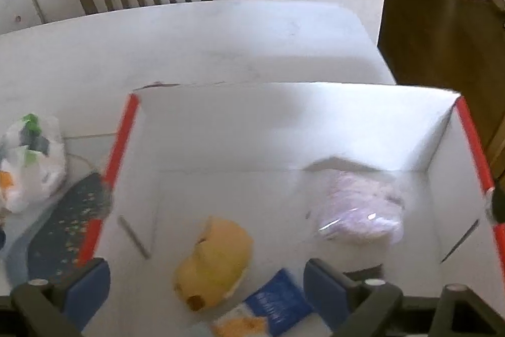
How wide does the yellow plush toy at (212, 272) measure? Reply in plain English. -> The physical width of the yellow plush toy at (212, 272) comes out to 4.2 cm.
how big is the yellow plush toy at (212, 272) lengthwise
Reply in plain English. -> Judging from the image, the yellow plush toy at (212, 272) is about 7.5 cm long.
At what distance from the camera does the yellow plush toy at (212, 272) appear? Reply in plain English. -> The image puts the yellow plush toy at (212, 272) at a depth of 27.4 cm.
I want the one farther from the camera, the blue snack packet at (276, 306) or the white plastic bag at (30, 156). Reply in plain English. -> In this photo, of the blue snack packet at (276, 306) and the white plastic bag at (30, 156), the more distant one is the white plastic bag.
